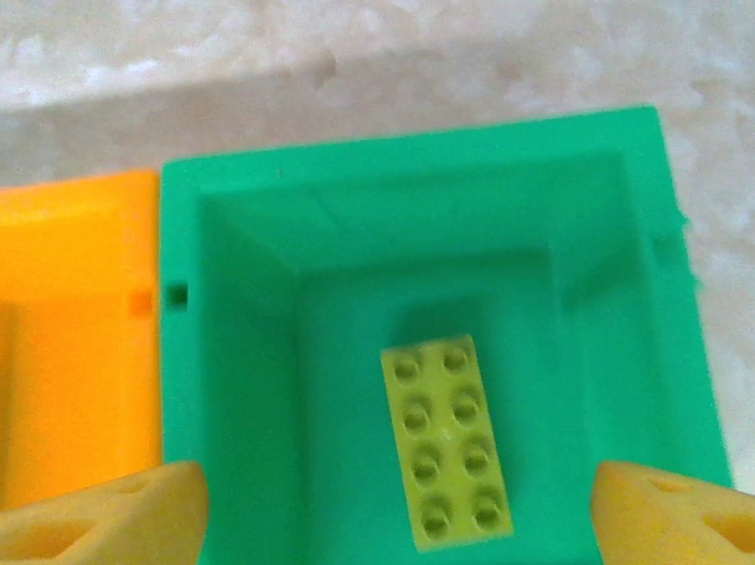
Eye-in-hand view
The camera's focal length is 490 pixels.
[INFO] required lateral move for the orange-yellow container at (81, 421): Left
[INFO] forward gap from the fingertips along the approach axis to the orange-yellow container: 8.2 cm
